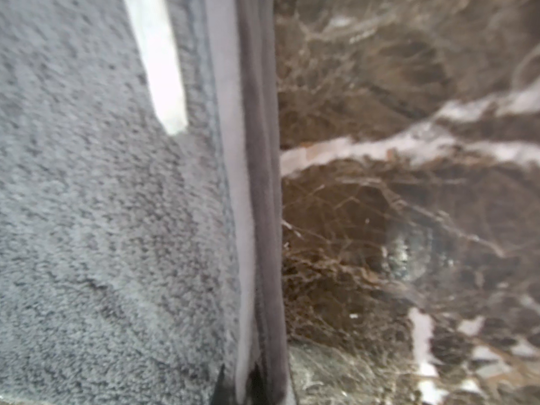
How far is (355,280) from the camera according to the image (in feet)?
0.31

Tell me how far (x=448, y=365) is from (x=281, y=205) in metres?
0.08

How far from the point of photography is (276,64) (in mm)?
81

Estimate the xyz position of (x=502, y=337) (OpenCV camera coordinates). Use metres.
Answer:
(0.072, 0.040, 0.093)

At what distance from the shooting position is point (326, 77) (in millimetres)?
80

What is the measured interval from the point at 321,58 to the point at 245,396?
8.9cm

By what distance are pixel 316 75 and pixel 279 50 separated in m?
0.01

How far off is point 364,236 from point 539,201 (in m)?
0.04

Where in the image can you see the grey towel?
(17, 187)

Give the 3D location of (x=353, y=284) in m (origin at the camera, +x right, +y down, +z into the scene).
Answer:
(0.028, 0.026, 0.096)

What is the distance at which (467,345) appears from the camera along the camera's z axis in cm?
9.5

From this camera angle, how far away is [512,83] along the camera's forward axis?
75mm

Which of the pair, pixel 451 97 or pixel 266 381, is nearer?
pixel 451 97

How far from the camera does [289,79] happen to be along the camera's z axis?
82 mm

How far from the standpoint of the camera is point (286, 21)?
0.08 meters

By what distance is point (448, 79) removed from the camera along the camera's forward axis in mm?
77

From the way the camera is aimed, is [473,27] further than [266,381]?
No

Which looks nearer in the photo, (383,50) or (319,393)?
(383,50)

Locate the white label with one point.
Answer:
(157, 50)
